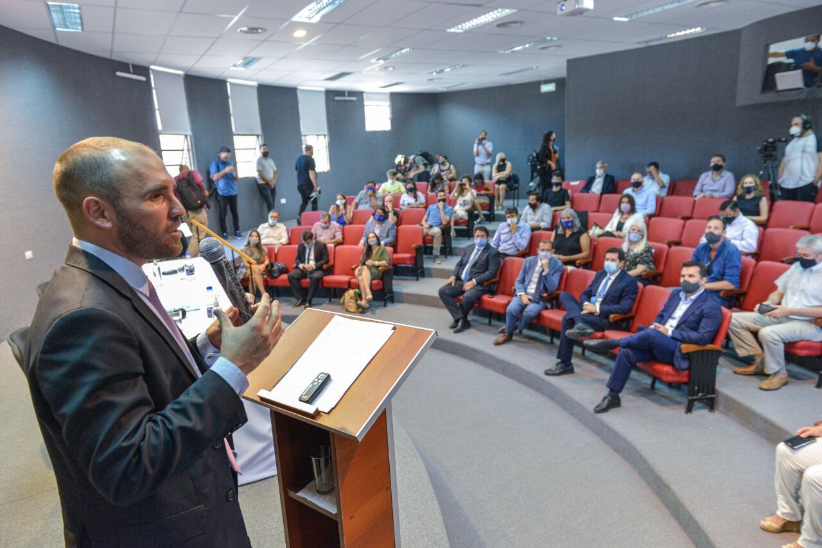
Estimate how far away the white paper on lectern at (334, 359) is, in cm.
146.1
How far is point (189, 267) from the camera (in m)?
4.941
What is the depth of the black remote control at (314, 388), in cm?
136.3
